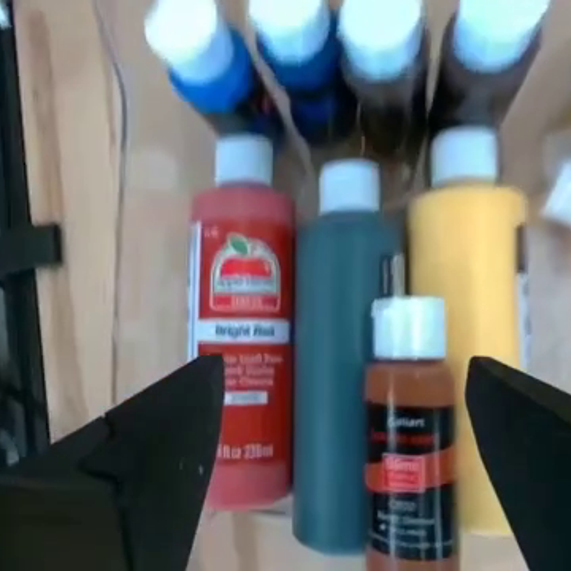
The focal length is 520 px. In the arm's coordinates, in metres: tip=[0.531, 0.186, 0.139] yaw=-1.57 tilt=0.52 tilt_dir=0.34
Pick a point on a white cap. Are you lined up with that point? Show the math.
White cap: at (410, 316)
Spot straight below the gripper: (369, 368)
Error right in the image ≈ 0.015 m
Error up in the image ≈ 0.018 m
Image right, in the arm's axes = (cos(yaw), sin(yaw)) = (cos(-1.57), sin(-1.57)) = (0.001, -1.000)
Image up, in the arm's axes = (-sin(yaw), cos(yaw)) = (1.000, 0.001)
Move = error right * image right + error up * image up = 0.015 * (0.001, -1.000) + 0.018 * (1.000, 0.001) = (0.018, -0.015) m
Target = tip + move = (0.531, 0.186) + (0.018, -0.015) = (0.549, 0.171) m
Length of the move = sqrt(0.018^2 + (-0.015)^2) = 0.023 m
Lined up (within 0.02 m)? 0.023 >= 0.02, so no
